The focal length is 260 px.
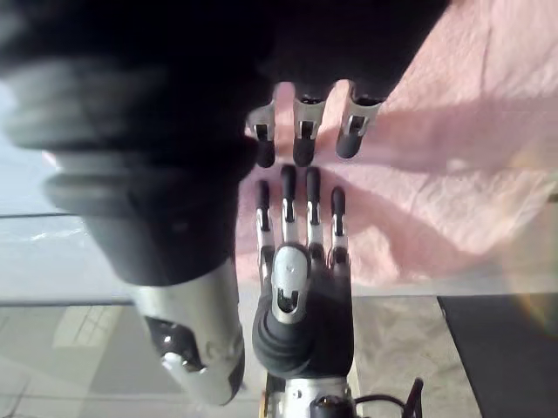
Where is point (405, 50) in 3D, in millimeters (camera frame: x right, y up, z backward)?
(32, 39, -61)

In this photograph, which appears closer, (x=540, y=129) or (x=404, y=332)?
(x=540, y=129)

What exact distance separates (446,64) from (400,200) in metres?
0.105

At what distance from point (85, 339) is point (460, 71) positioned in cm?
68.6

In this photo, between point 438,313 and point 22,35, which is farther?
point 438,313

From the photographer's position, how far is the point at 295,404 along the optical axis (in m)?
0.190

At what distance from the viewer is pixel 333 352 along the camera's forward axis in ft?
0.643

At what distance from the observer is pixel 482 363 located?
15.25 inches

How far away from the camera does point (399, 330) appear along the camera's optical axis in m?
0.433

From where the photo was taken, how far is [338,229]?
217 millimetres

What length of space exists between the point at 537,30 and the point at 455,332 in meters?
0.424

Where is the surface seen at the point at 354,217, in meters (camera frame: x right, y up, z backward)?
(0.077, 0.001, -0.242)

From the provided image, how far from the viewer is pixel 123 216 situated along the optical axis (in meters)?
0.051

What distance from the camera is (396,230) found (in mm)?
253

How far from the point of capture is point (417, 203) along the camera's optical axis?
0.763ft

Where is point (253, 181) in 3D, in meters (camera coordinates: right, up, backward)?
(-0.015, 0.032, -0.227)

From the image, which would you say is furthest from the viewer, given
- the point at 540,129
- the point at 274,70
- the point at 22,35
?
the point at 540,129

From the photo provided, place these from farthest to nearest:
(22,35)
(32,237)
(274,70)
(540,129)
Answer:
(32,237) → (540,129) → (274,70) → (22,35)

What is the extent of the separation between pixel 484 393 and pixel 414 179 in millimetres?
360

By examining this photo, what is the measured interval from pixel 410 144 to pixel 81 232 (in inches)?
13.81

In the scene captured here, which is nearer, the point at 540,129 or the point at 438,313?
the point at 540,129

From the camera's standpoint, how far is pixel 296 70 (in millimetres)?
61

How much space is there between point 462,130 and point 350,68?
0.186 m
